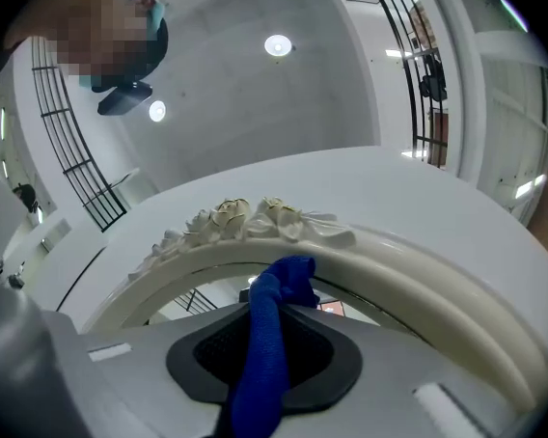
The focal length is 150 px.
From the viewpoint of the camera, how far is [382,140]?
2944 millimetres

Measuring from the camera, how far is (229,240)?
16.4 centimetres

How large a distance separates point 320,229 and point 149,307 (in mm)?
267

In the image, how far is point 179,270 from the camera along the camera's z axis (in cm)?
17.0

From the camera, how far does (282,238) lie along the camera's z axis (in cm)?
13.9

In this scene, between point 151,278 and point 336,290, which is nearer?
point 336,290

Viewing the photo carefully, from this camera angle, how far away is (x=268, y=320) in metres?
0.078

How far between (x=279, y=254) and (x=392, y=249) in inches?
3.80

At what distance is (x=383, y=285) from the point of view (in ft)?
0.260

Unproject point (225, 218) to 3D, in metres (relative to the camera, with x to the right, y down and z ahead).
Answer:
(-0.060, -0.001, 0.174)

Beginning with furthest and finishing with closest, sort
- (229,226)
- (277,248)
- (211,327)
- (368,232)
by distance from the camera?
(229,226)
(277,248)
(368,232)
(211,327)

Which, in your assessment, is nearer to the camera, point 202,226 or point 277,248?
point 277,248

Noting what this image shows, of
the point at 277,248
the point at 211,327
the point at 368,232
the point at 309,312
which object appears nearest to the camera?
the point at 211,327

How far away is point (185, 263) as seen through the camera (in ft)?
0.561

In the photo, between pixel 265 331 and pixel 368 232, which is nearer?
pixel 265 331

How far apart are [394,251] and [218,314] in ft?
0.408

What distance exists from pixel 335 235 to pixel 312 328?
0.073 m

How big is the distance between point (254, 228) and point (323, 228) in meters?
0.073

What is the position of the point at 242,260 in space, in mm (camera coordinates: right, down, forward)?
(-37, 49, 165)

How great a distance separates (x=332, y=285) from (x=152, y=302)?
249mm

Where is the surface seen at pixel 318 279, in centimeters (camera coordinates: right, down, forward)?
(4.2, 5.6, 12.6)

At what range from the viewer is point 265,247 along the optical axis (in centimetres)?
14.6

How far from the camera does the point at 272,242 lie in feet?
0.465
